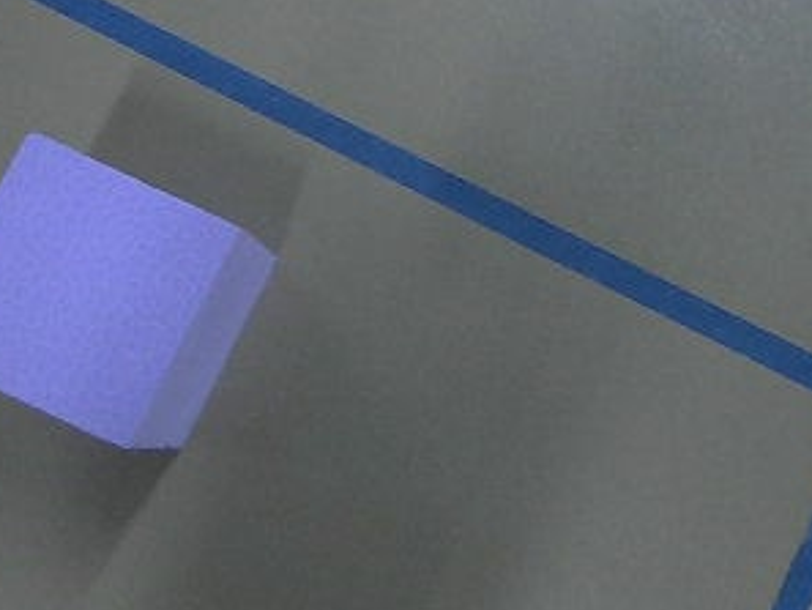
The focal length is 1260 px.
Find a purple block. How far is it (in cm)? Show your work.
Position in the image: (94, 299)
Edges: (40, 407), (150, 187)
Size in pixels = sqrt((150 - 40)^2 + (407 - 187)^2) = 246 px
True size ≈ 5.9 cm
Distance from the camera = focal length * true size / size in pixels = 1260 * 5.9 / 246 = 30.2 cm
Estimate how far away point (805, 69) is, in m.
0.405
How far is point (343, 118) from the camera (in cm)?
39.1
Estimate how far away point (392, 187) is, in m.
0.387
